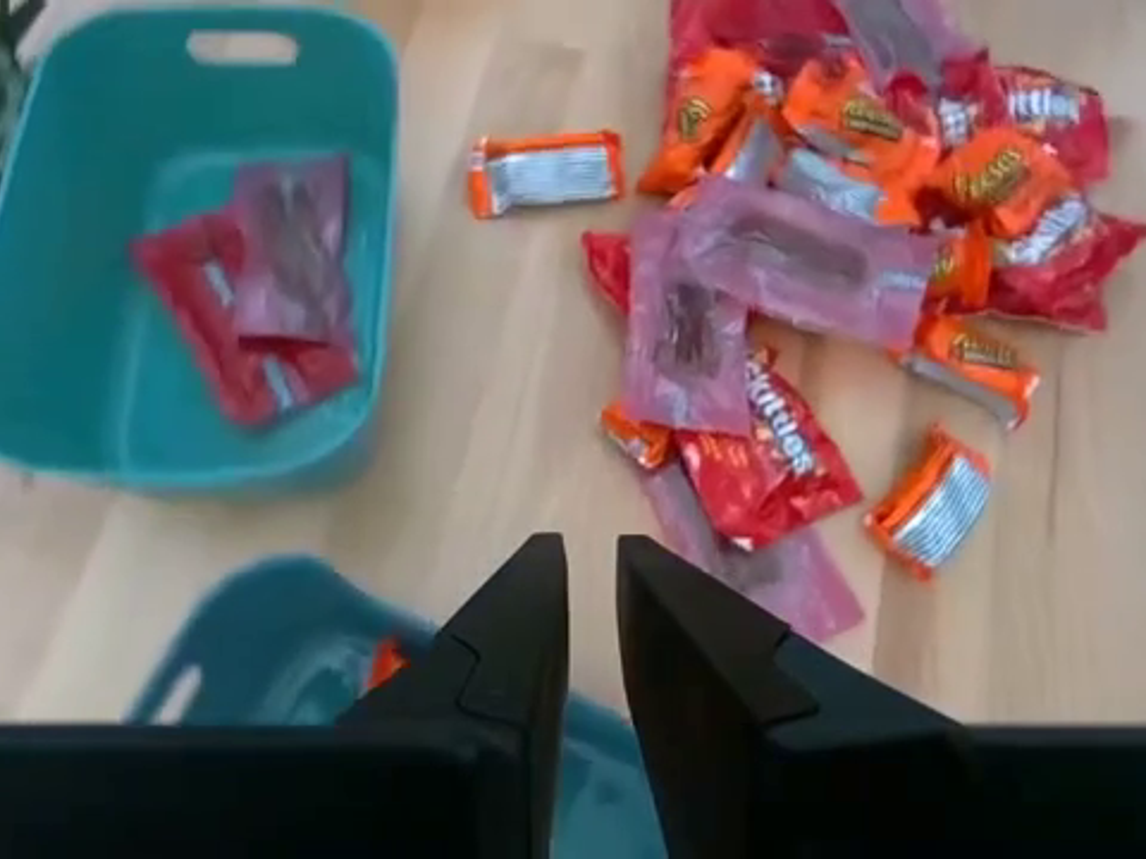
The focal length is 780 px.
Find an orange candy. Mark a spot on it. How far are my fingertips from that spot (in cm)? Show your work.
Where the fingertips would meet: pixel (603, 571), depth ≈ 11.0 cm
Orange candy: pixel (999, 177), depth ≈ 36.8 cm
Forward = object depth - fingertip depth = 36.8 - 11.0 = 25.8 cm
Right of the fingertips ≈ 21.4 cm
Down from the fingertips ≈ -14.3 cm
Total distance = sqrt(forward^2 + right^2 + down^2) = sqrt(25.8^2 + 21.4^2 + (-14.3)^2) = 36.4 cm
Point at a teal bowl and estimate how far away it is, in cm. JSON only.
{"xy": [87, 406], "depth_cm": 32.7}
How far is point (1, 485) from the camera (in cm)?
33.4
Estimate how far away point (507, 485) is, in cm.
34.0
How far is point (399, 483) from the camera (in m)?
0.339
